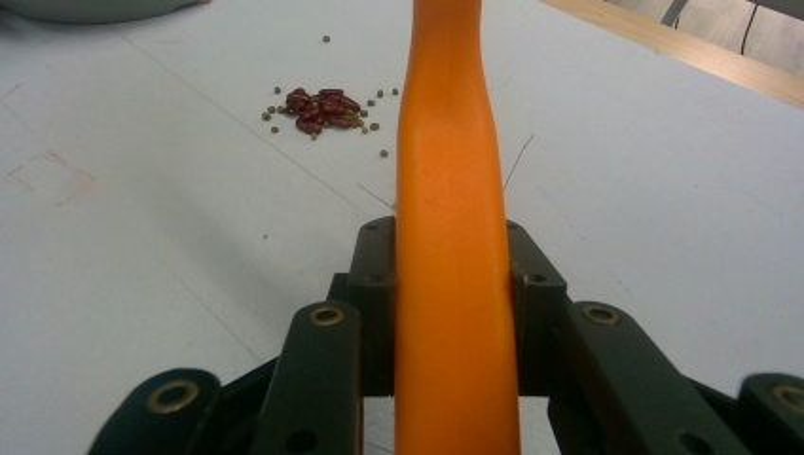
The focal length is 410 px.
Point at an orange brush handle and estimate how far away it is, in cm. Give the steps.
Pixel: (452, 190)
Endpoints: (397, 227), (505, 227)
Size in the image = 505 - 397 = 108 px
True size ≈ 2.3 cm
Distance = focal length · true size / size in the image = 410 · 2.3 / 108 = 8.7 cm
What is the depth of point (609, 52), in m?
0.35
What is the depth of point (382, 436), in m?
0.17
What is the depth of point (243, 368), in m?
0.18
